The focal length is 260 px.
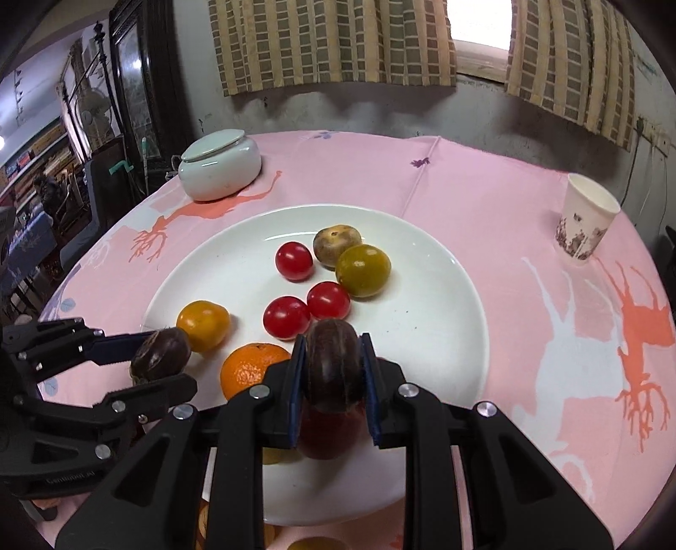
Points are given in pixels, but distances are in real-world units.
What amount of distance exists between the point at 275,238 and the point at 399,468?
21.8 centimetres

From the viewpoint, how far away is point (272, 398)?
7.6 cm

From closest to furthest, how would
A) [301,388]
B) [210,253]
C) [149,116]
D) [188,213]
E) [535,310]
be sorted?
[301,388]
[535,310]
[210,253]
[188,213]
[149,116]

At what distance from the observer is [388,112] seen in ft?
2.52

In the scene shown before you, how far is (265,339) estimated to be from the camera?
18.5 centimetres

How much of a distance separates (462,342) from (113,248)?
0.47 meters

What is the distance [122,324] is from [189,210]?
0.21 m

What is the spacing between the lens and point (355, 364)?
0.09m

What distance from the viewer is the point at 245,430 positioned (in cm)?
6.0

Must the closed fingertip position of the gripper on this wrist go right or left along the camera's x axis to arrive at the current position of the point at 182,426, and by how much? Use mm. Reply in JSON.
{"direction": "left", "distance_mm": 46}

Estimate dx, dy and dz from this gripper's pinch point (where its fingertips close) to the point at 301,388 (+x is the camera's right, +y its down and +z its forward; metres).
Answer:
(-0.014, 0.006, -0.037)

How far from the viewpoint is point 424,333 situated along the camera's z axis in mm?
173

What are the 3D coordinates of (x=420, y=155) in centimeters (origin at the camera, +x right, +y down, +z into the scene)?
(13.3, -18.7, 35.8)

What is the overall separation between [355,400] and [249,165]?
361 mm

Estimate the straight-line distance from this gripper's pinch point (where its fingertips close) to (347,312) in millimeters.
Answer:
53

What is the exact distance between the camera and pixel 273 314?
0.17 meters

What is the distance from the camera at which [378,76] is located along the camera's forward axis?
55.2 centimetres

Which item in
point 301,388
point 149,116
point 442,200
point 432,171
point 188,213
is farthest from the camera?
point 149,116

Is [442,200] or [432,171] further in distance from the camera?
[432,171]

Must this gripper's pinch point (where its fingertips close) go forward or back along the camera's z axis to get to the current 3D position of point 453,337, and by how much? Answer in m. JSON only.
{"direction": "forward", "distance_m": 0.028}

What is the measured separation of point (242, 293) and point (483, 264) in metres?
0.22

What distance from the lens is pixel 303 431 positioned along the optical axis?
0.11m

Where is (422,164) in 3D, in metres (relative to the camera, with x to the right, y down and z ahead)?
(0.125, -0.160, 0.333)

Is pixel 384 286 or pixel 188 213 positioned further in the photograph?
pixel 188 213

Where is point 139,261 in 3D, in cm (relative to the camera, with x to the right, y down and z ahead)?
(-25.9, -2.0, 27.4)

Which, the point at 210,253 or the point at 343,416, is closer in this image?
the point at 343,416

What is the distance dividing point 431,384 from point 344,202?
0.22 m
